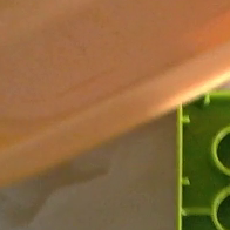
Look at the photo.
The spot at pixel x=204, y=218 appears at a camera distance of 0.118 meters.
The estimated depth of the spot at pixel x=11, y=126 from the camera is 0.142 meters.
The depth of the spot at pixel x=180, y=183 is 0.115 meters.
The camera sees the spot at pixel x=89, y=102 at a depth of 0.142 meters.
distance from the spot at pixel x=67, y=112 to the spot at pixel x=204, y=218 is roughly 0.052 meters
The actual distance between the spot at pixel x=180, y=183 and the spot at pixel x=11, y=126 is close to 0.055 meters.
